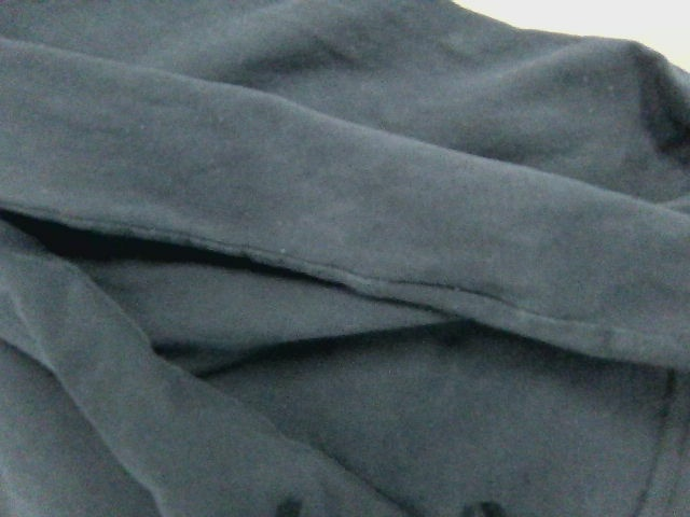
depth to the spot at pixel (451, 274) (cm): 13.3
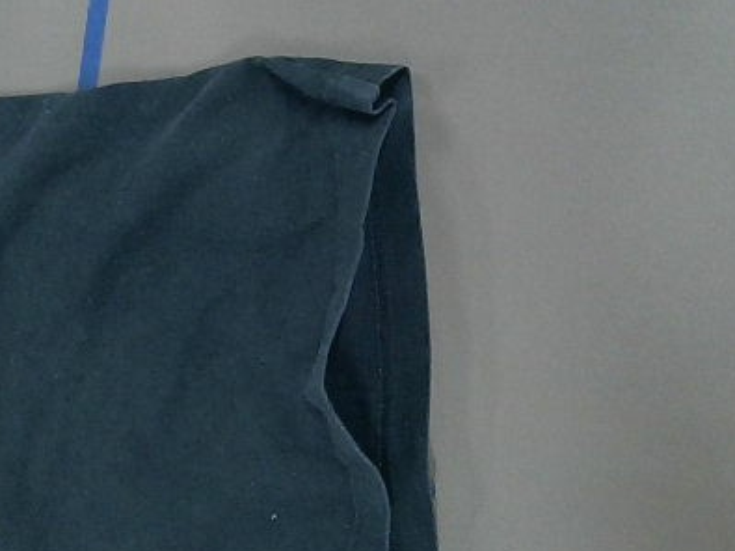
depth to the spot at pixel (626, 427) (cm): 33.4
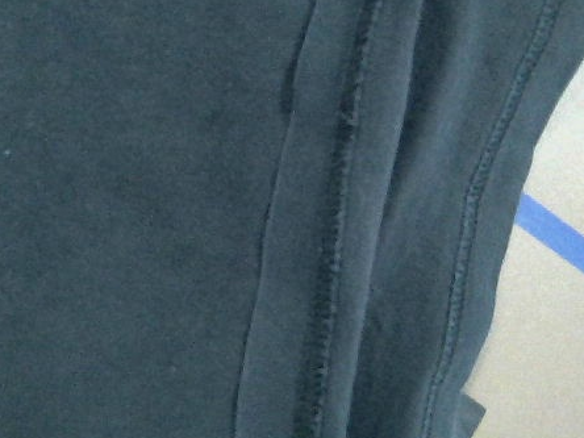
depth to the spot at pixel (396, 400) (cm): 16.5
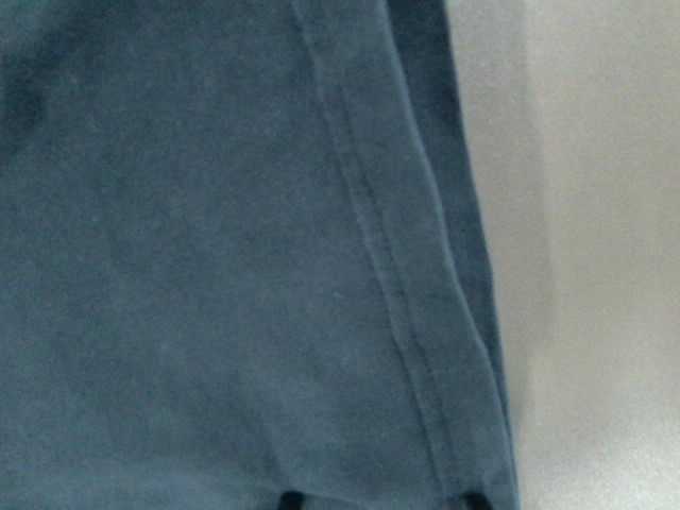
depth to the spot at pixel (38, 225) (cm): 13.4
